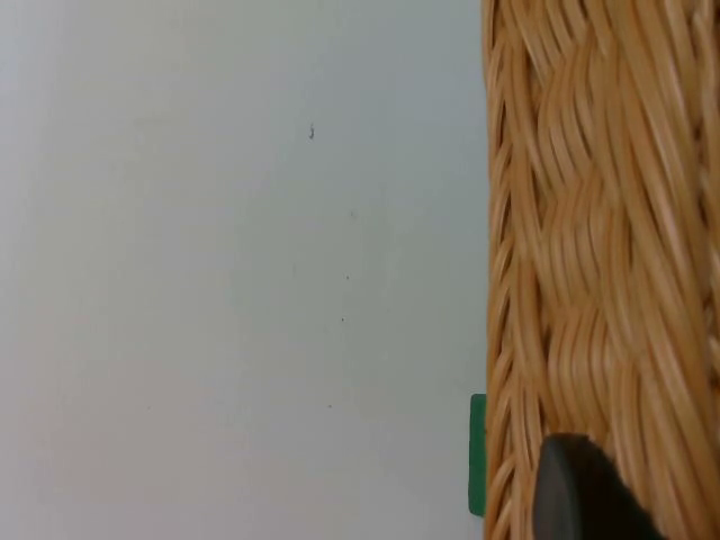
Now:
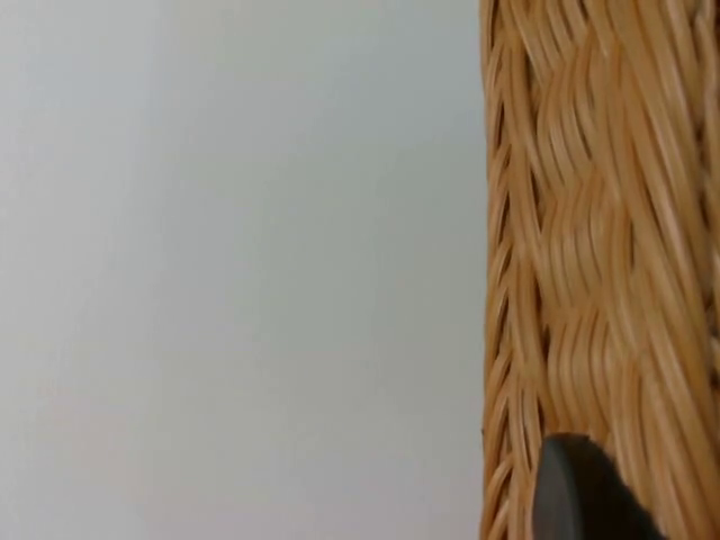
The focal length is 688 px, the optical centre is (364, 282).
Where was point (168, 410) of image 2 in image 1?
out of view
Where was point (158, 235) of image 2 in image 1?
out of view
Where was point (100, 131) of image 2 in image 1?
out of view
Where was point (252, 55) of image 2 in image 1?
out of view
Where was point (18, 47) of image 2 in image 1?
out of view
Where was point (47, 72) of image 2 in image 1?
out of view
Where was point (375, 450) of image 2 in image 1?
out of view
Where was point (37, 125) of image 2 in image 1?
out of view
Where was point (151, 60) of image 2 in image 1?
out of view
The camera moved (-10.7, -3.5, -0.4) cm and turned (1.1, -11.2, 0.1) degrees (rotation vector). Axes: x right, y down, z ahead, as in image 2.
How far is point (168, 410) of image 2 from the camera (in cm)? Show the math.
Match in image 1: out of view, so can't triangulate
Depth by eye ≈ 22.5 cm
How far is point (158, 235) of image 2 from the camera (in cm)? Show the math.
Match in image 1: out of view, so can't triangulate
Depth by eye ≈ 23.5 cm
